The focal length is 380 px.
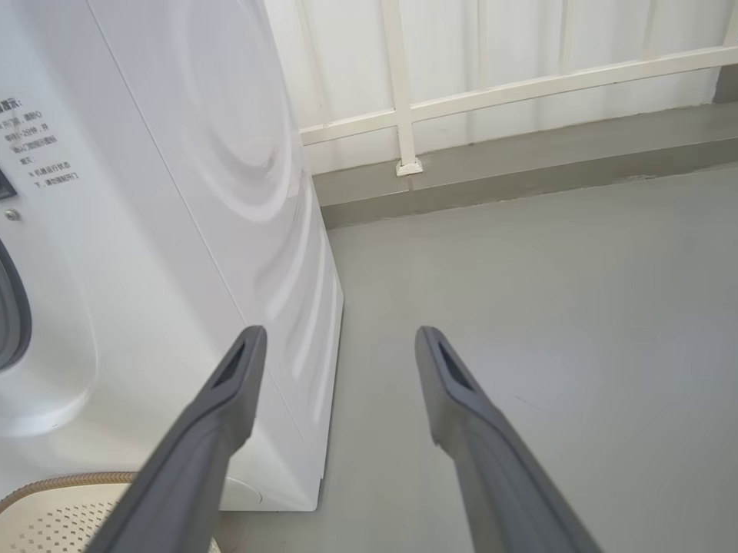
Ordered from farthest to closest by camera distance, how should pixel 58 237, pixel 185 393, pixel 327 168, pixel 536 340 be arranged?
pixel 327 168 → pixel 536 340 → pixel 185 393 → pixel 58 237

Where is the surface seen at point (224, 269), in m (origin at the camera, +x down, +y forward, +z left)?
(-0.006, 0.300, 0.119)

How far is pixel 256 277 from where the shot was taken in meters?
0.363

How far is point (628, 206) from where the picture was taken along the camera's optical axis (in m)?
0.931

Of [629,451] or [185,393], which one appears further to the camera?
[629,451]

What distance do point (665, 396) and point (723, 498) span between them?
139 mm

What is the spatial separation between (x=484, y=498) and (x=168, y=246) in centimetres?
23.4

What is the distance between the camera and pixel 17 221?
0.752 feet

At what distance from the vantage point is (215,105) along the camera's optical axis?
1.074 feet

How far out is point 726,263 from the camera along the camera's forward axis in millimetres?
722

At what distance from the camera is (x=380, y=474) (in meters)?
0.499

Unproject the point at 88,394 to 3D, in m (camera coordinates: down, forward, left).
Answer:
(0.108, 0.313, 0.259)

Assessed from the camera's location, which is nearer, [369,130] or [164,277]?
[164,277]

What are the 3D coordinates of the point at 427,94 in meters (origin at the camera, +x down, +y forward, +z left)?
(-0.502, 1.108, -0.158)

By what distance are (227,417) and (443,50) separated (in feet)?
3.841

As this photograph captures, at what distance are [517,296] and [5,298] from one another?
0.745m

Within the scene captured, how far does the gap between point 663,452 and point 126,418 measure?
24.22 inches

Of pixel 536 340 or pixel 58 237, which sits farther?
pixel 536 340

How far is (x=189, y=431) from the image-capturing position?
0.067m

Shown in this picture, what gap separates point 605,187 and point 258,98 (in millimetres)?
921

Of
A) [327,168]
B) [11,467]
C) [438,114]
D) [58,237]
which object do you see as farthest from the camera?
[327,168]

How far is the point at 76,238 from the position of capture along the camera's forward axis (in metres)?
0.214

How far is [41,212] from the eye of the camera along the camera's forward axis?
0.203 metres
